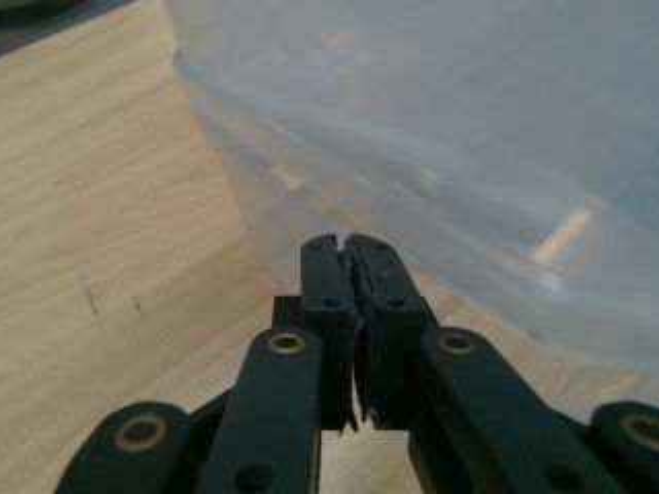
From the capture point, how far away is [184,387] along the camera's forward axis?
210 mm

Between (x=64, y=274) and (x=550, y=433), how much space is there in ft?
0.856

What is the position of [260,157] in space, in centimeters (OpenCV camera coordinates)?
(-4.6, -5.9, 29.3)

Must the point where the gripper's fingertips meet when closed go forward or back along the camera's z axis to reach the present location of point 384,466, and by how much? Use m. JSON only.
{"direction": "forward", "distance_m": 0.076}

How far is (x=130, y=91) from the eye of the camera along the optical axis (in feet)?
1.098

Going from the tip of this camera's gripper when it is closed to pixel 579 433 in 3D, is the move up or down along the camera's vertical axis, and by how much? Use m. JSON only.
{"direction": "down", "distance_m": 0.018}

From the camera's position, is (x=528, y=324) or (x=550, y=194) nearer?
(x=528, y=324)

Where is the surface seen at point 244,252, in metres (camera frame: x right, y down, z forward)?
(-0.049, 0.003, 0.252)

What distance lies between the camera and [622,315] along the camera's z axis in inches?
8.72

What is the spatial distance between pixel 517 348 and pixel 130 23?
404 millimetres

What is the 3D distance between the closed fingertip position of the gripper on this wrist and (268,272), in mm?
135

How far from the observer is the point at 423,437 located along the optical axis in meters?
0.076

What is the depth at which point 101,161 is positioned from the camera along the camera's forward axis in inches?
11.59

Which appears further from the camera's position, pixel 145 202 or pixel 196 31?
pixel 196 31

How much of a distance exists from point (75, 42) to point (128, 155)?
16.4 centimetres

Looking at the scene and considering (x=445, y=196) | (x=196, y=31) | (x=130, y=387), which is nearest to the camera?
(x=130, y=387)

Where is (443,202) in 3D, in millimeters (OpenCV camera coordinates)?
(66, -26, 265)

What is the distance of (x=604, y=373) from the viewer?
21.2 cm

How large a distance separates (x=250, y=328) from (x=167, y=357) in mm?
43

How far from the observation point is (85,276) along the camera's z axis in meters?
0.245

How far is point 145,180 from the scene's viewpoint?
0.933 ft

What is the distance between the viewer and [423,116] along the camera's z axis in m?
0.308

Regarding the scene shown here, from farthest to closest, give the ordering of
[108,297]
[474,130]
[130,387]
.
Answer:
1. [474,130]
2. [108,297]
3. [130,387]

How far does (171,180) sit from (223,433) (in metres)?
0.256

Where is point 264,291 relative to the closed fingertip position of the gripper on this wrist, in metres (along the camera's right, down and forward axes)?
(-0.036, 0.016, 0.124)

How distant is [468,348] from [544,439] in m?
0.021
